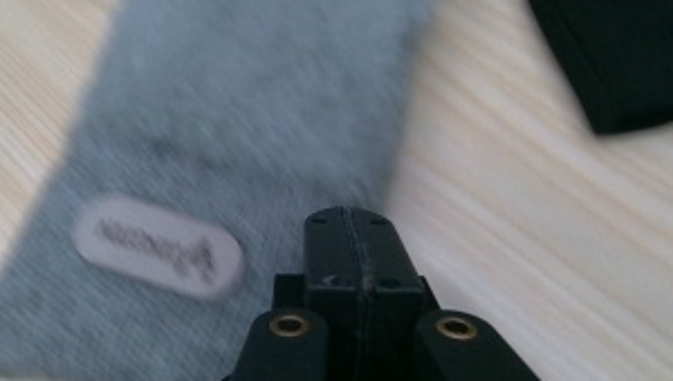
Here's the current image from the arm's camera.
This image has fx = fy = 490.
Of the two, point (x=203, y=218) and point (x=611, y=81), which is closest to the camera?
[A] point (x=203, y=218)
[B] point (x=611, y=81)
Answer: A
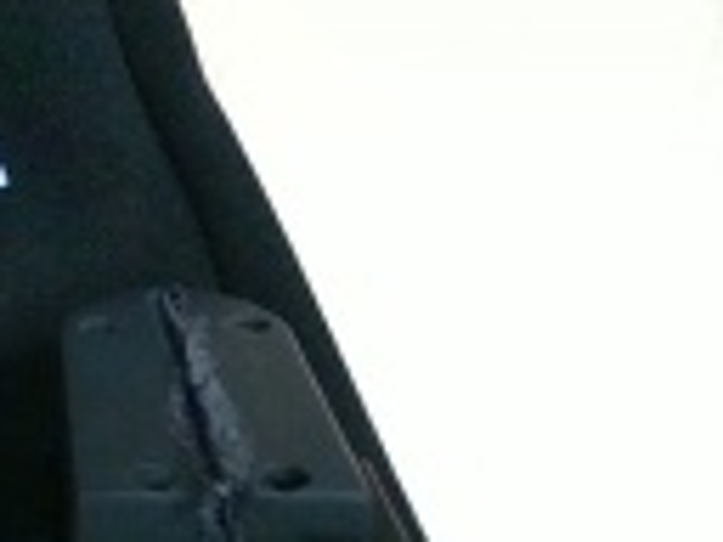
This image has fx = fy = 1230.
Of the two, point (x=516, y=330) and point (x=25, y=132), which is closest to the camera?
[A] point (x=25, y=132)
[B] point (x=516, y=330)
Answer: A
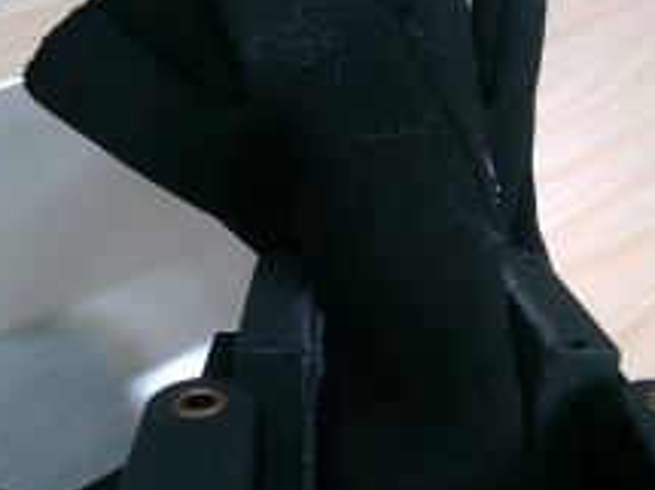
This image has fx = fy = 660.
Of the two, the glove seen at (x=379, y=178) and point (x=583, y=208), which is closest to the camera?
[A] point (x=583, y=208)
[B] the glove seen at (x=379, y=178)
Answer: B
